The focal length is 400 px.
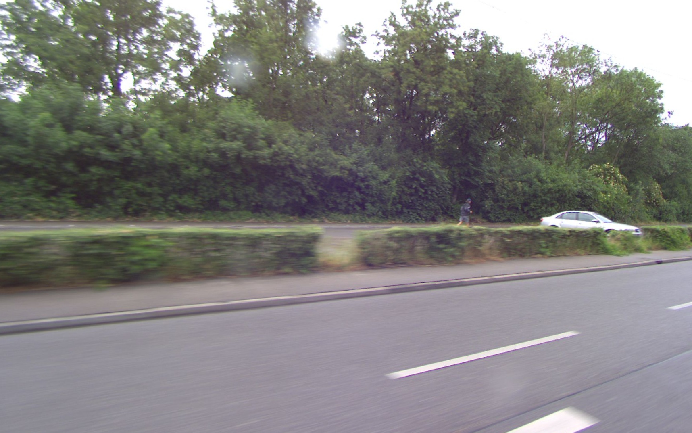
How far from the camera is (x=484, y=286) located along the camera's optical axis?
8.26 m

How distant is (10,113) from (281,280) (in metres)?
17.9

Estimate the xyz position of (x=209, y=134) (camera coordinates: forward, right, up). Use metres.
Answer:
(22.88, -7.77, 4.47)

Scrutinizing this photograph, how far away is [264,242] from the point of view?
7.98m

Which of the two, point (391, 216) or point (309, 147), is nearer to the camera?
point (309, 147)

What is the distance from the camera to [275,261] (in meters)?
8.16

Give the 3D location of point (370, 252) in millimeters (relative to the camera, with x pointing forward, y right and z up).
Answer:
(9302, 585, -805)

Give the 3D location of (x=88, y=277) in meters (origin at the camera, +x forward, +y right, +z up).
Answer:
(6.62, -4.21, -0.95)

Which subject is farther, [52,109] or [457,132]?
[457,132]

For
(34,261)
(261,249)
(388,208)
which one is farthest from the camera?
(388,208)

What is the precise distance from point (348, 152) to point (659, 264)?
20016 mm

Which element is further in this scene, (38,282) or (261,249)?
(261,249)

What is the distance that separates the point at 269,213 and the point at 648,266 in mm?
20290

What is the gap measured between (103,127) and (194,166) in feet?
14.8

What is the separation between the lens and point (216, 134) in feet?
79.9

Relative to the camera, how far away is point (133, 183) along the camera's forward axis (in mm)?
22035

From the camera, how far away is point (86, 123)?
20242 millimetres

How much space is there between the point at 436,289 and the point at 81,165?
20.5 m

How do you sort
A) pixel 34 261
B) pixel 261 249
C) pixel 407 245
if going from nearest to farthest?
pixel 34 261 → pixel 261 249 → pixel 407 245

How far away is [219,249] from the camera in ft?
25.0

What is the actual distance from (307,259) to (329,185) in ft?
67.4

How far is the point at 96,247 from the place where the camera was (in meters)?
6.52

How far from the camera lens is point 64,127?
20.9 meters
